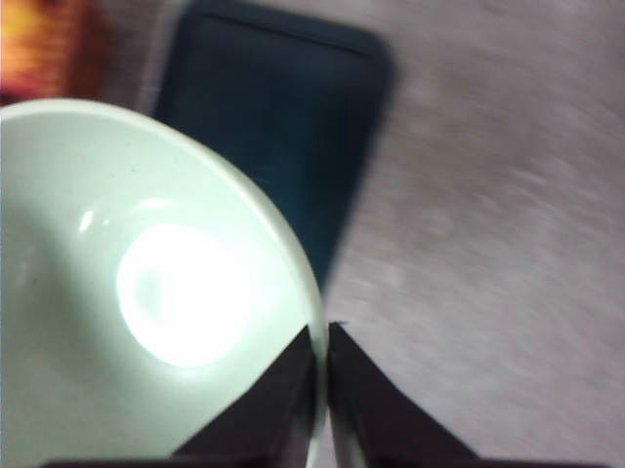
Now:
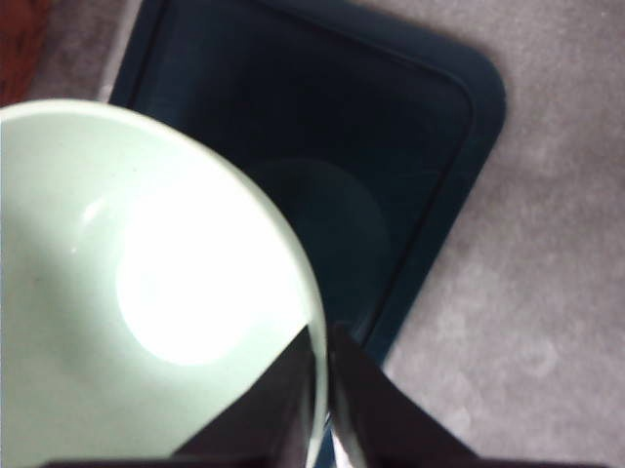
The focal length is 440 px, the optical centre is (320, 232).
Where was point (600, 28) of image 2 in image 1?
[453, 16]
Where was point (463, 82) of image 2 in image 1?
[375, 55]
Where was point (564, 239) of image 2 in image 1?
[446, 145]
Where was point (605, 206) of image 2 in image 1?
[468, 121]
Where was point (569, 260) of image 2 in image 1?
[451, 158]
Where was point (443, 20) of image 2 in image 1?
[362, 22]
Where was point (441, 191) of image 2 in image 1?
[369, 123]
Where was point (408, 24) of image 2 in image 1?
[340, 26]
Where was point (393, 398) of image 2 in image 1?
on the gripper
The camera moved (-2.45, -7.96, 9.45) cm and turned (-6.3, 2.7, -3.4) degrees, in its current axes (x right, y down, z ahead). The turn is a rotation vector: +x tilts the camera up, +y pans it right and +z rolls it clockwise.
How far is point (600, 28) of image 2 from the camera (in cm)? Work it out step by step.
Match in image 1: (453, 16)
Lens distortion: small
Without the rotation = (453, 16) rotated by (6.3, -2.7, 3.4) degrees = (453, -36)
Shift in x = 453 - 600 = -147 px
Pixels from centre = 453 - 320 = 133 px
Depth = (focal length * move right - pixels from centre * move ahead) / shift = (440 * (-2.45) - 133 * 9.45) / (-147) = (-1078 - 1256.85) / (-147) = -2334.85 / (-147) = 15.9 cm
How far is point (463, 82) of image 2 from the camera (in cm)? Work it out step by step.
Match in image 1: (375, 55)
Lens distortion: small
Without the rotation = (375, 55) rotated by (6.3, -2.7, 3.4) degrees = (369, 0)
Shift in x = 369 - 463 = -94 px
Pixels from centre = 369 - 320 = 49 px
Depth = (focal length * move right - pixels from centre * move ahead) / shift = (440 * (-2.45) - 49 * 9.45) / (-94) = (-1078 - 463.05) / (-94) = -1541.05 / (-94) = 16.4 cm
